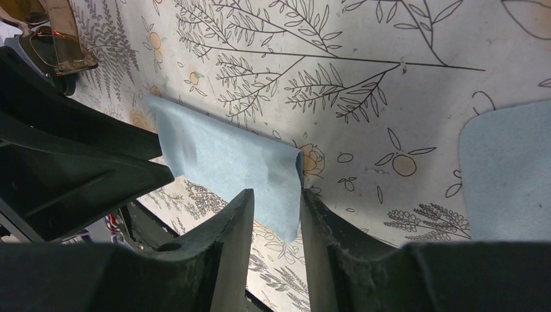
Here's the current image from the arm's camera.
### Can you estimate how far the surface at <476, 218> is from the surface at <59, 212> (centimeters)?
21.9 cm

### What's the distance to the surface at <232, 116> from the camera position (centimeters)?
16.6 cm

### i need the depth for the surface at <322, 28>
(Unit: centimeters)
11.0 cm

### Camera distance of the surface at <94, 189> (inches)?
6.8 in

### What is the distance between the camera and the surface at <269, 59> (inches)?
5.2 in

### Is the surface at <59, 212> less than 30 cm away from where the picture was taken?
yes

